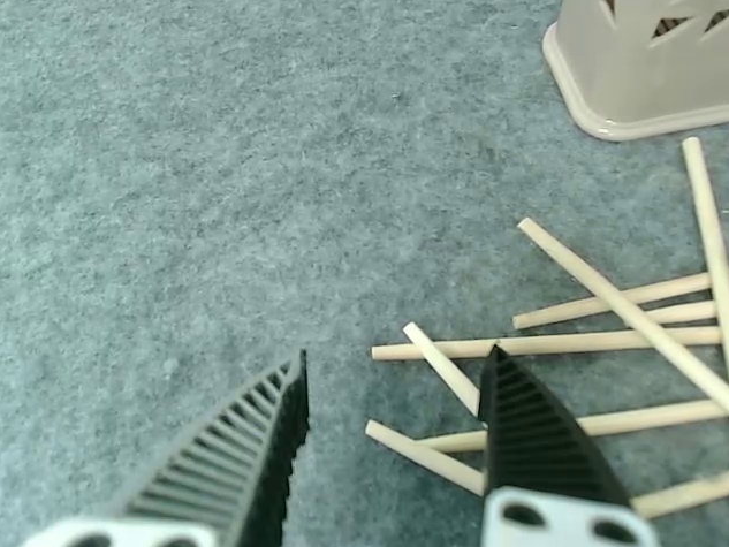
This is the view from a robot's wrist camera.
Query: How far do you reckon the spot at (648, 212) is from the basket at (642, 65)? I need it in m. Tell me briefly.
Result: About 0.045 meters.
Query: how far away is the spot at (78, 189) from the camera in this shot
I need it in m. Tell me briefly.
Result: About 0.179 meters from the camera.
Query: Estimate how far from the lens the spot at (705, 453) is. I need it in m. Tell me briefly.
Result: Looks like 0.146 meters.
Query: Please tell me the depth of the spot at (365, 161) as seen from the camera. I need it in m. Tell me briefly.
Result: Maybe 0.181 meters.
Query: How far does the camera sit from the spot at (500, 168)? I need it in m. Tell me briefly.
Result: I'd say 0.178 meters.
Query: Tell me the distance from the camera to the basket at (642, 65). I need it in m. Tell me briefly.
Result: Around 0.159 meters.
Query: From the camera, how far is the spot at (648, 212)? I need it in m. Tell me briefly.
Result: 0.170 meters, roughly.
